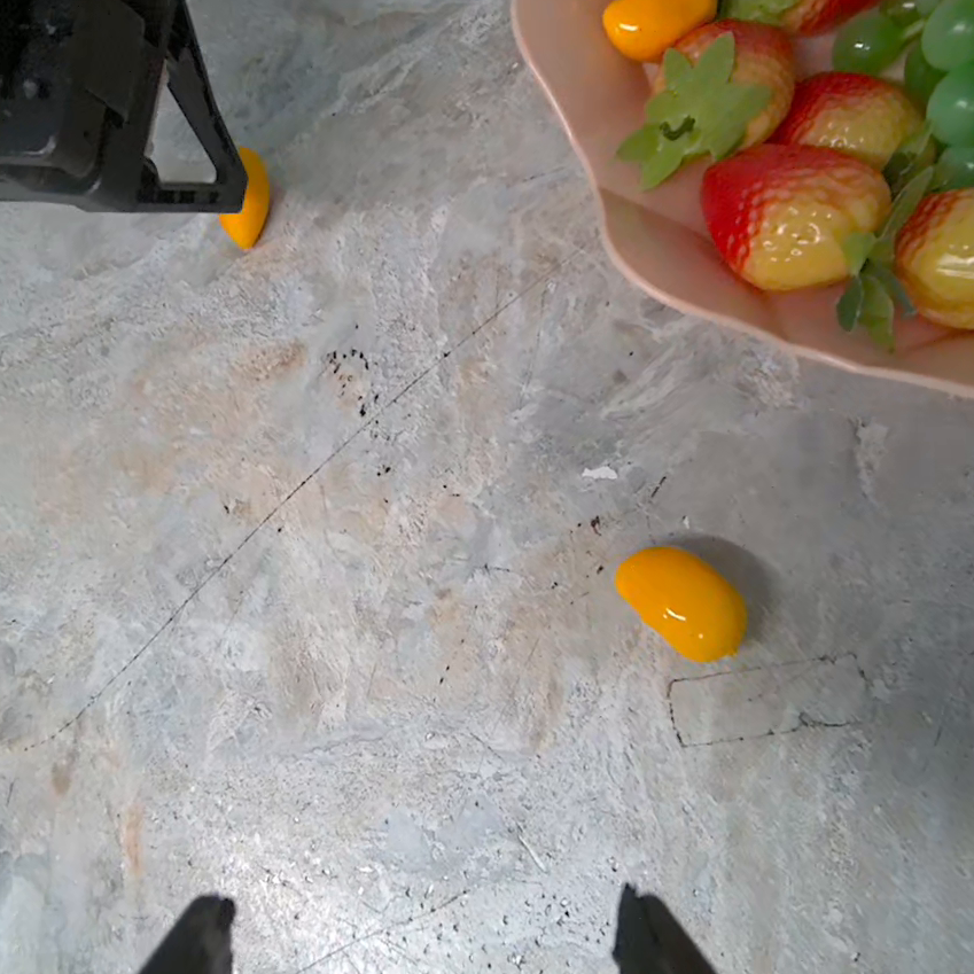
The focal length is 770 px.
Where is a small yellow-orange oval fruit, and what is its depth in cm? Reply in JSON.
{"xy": [673, 589], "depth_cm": 22.7}
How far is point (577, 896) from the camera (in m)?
0.23
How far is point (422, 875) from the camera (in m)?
0.25
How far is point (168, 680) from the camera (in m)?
0.30
